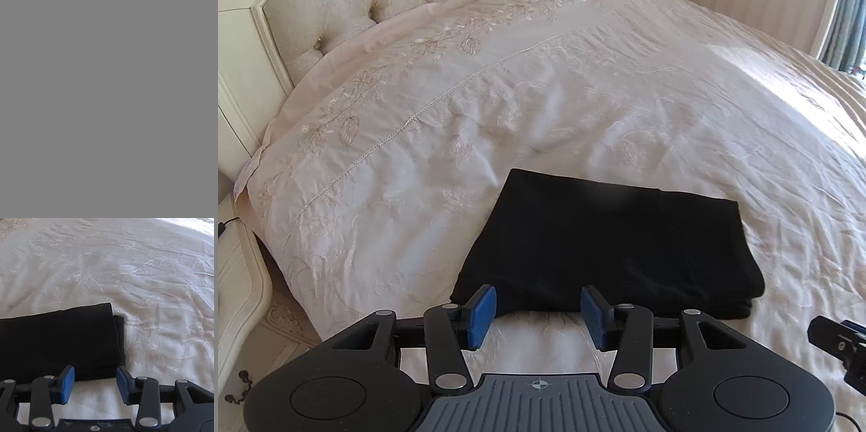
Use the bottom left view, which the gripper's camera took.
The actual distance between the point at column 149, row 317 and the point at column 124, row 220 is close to 58.9 centimetres.
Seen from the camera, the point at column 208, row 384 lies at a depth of 29.4 centimetres.
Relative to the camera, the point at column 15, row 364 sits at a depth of 32.8 centimetres.
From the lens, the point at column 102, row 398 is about 30.1 centimetres away.
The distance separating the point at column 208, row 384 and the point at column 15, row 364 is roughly 37.7 centimetres.
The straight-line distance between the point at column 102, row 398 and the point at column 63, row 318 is 19.2 centimetres.
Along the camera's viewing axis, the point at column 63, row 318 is 39.6 centimetres out.
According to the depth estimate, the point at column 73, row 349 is 34.2 centimetres from the camera.
